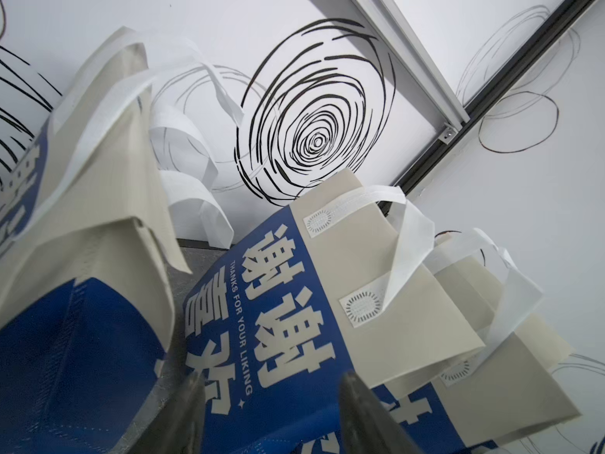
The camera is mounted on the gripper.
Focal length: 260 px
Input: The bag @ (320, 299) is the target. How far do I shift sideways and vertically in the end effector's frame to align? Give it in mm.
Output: right 43 millimeters and down 60 millimeters
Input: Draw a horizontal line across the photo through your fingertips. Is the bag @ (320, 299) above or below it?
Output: above
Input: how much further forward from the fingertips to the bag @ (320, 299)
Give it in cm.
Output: 11.5 centimeters
